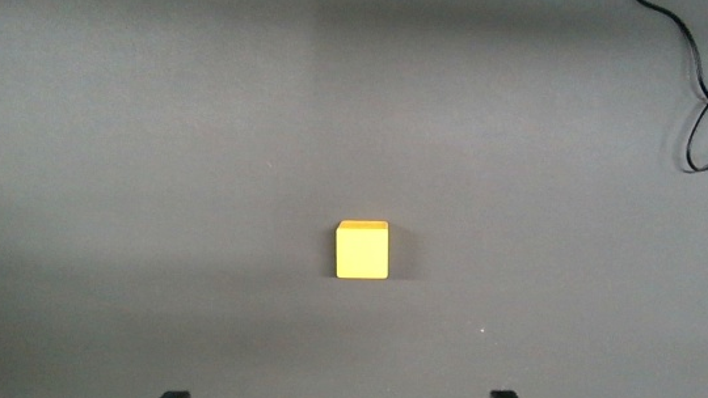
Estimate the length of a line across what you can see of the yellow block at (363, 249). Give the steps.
Actual size ~ 5.0 cm
Edge pixels: (336, 249), (387, 249)
Apparent size = 387 - 336 = 51 px
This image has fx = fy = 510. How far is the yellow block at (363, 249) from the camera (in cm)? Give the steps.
Distance = focal length * actual size / apparent size = 510 * 5.0 / 51 = 50.0 cm
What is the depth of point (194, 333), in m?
0.572
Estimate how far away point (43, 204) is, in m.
0.552
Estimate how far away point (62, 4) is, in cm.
51.8
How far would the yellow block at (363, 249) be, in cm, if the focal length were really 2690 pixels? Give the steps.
Distance = focal length * actual size / apparent size = 2690 * 5.0 / 51 = 263.7 cm
